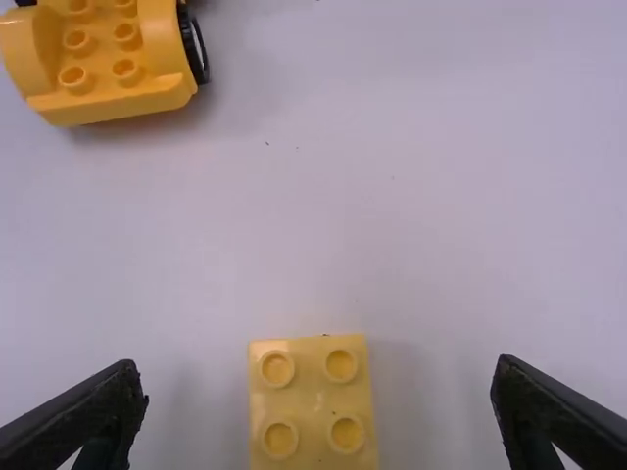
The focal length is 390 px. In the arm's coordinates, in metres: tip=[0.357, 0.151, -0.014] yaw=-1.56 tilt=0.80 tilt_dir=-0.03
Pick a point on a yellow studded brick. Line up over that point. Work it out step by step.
Yellow studded brick: at (312, 398)
Going straight down, the gripper lands at: (317, 380)
Offset right in the picture ≈ -0.001 m
Offset up in the picture ≈ -0.004 m
Picture right, in the arm's axes = (cos(yaw), sin(yaw)) = (cos(-1.56), sin(-1.56)) = (0.011, -1.000)
Picture up, in the arm's axes = (-sin(yaw), cos(yaw)) = (1.000, 0.011)
Move = offset right · picture right + offset up · picture up = -0.001 · (0.011, -1.000) + (-0.004) · (1.000, 0.011) = (-0.004, 0.001) m
Goal = tip + move = (0.357, 0.151) + (-0.004, 0.001) = (0.353, 0.152) m
Distance to move = √((-0.004)² + 0.001²) = 0.004 m
Lined up to begin with (within 0.02 m)? 0.004 < 0.02, so yes
